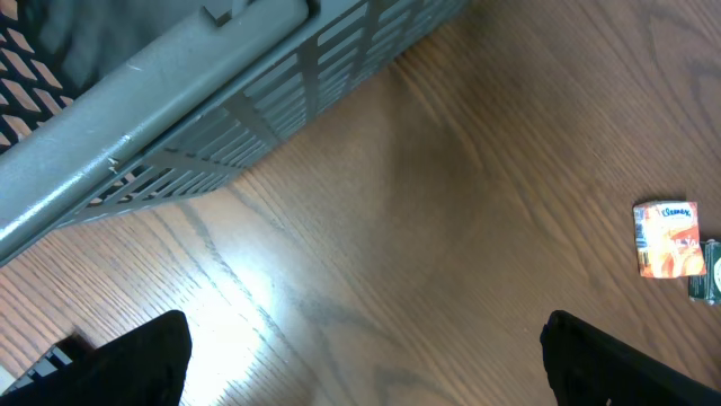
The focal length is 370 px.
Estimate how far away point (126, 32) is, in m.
0.327
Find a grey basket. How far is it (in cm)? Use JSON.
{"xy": [231, 80], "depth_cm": 12.4}
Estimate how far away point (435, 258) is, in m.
0.363
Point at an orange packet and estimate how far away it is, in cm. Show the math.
Position in the image: (667, 219)
Endpoints: (665, 202), (673, 276)
Span in the image = sqrt((673 - 665)^2 + (276 - 202)^2) = 74 px
Actual span: about 7.3 cm
Distance from the camera = focal length * actual span / span in the image = 370 * 7.3 / 74 = 36.5 cm
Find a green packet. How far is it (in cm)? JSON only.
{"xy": [704, 283], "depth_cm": 37.0}
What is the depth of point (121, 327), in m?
0.336
